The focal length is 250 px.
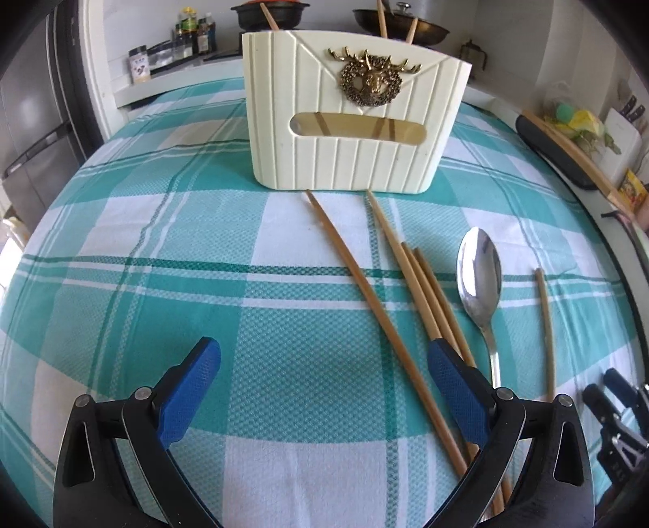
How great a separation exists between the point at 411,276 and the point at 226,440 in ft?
0.452

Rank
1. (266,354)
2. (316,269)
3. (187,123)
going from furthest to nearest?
(187,123) → (316,269) → (266,354)

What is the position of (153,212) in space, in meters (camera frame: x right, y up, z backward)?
(-0.143, 0.048, -0.174)

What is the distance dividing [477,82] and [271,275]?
1.050m

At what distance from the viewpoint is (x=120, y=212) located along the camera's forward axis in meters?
0.174

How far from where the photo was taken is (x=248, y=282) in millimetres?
144

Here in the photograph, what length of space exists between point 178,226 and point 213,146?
128 millimetres

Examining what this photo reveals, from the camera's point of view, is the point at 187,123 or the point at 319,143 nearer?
the point at 319,143

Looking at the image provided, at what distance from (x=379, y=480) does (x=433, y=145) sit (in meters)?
0.215

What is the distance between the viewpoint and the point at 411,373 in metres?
0.115

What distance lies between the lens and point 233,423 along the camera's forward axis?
9.8 cm

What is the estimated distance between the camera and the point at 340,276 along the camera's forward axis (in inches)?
5.87

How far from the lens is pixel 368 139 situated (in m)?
0.158

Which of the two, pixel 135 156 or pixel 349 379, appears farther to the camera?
pixel 135 156

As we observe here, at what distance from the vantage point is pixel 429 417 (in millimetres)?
103

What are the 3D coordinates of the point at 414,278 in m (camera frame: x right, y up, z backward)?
(0.056, -0.005, -0.146)

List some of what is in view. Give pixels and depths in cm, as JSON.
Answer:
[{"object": "cream utensil holder", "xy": [357, 109], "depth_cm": 13.8}, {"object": "steel spoon", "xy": [479, 280], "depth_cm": 13.8}]

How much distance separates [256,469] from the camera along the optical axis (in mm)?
85
